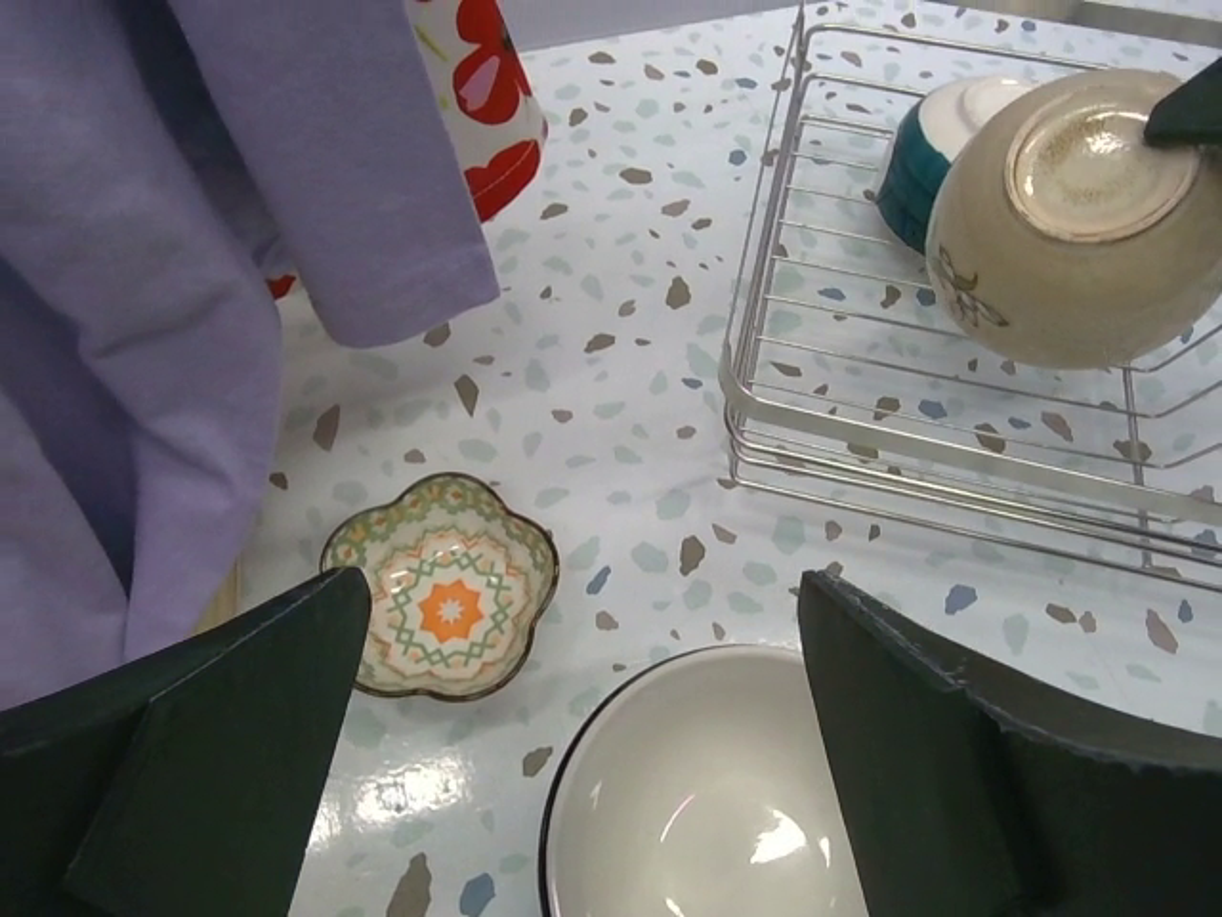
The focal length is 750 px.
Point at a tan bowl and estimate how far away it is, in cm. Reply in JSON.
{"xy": [1075, 239], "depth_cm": 26.3}
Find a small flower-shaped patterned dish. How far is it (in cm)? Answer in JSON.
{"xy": [461, 572], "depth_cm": 34.4}
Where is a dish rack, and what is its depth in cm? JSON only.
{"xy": [863, 405], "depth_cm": 40.3}
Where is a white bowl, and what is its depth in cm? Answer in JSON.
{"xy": [694, 807], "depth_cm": 24.8}
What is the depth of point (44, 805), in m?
0.064
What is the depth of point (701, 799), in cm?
24.9
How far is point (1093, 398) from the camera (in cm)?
41.0
